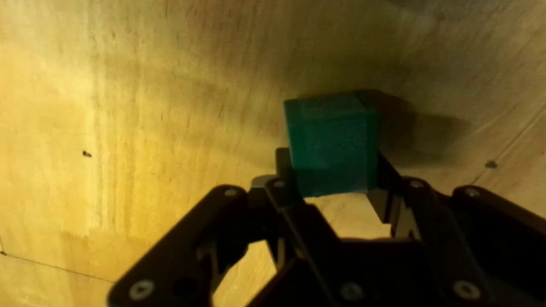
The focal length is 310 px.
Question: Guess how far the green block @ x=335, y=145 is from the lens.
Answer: 13.7 cm

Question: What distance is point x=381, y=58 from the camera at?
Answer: 15.7 cm

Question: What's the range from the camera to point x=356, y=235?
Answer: 22.3 cm

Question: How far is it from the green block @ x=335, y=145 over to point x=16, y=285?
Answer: 35.8 cm

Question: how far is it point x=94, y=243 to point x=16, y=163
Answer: 8.6 cm

